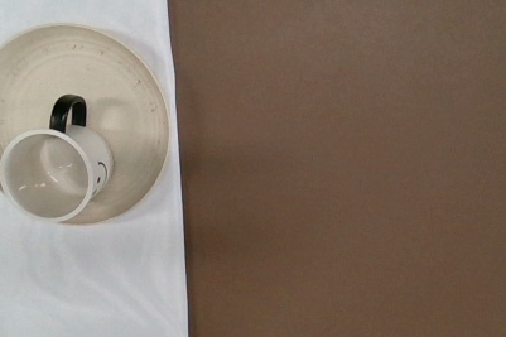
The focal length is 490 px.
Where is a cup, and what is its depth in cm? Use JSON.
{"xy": [56, 167], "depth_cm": 57.7}
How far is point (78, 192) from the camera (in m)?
0.581
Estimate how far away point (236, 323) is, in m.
0.620
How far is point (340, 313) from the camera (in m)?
0.613
